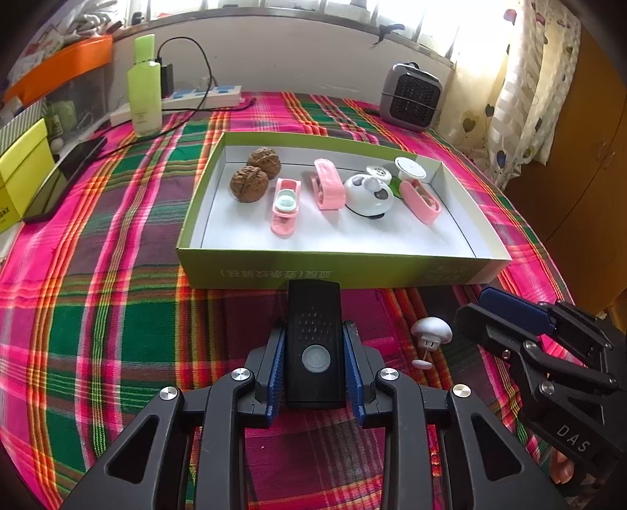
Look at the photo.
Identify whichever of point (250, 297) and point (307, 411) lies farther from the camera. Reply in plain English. My answer is point (250, 297).
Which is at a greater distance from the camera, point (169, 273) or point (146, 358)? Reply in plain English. That's point (169, 273).
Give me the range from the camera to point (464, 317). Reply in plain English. 11.3 cm, roughly.
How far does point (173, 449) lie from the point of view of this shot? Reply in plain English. 4.5 cm, roughly.
